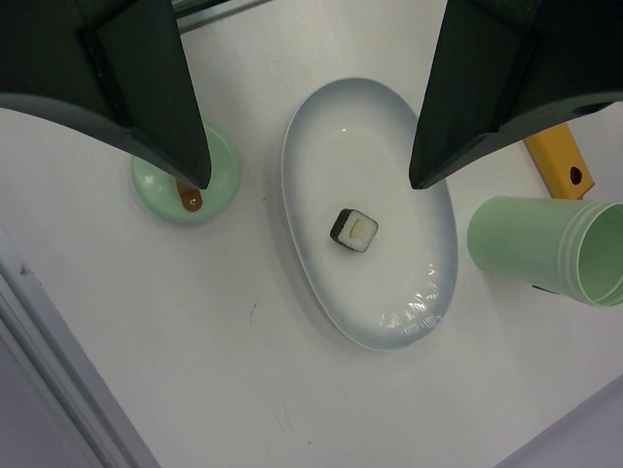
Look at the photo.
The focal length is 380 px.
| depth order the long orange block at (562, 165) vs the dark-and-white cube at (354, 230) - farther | The long orange block. |
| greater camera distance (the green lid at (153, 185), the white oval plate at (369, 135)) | The white oval plate. |
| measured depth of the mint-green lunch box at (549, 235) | 38.7 centimetres. |
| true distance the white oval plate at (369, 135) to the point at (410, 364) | 29.9 centimetres. |
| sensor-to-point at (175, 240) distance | 40.3 centimetres. |
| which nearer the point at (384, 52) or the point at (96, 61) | The point at (96, 61). |
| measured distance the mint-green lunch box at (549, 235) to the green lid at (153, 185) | 40.1 centimetres. |
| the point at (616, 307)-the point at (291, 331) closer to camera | The point at (291, 331). |
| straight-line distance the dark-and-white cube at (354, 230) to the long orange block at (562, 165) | 30.3 centimetres. |
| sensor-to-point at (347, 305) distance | 44.7 centimetres. |
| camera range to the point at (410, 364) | 50.0 centimetres. |
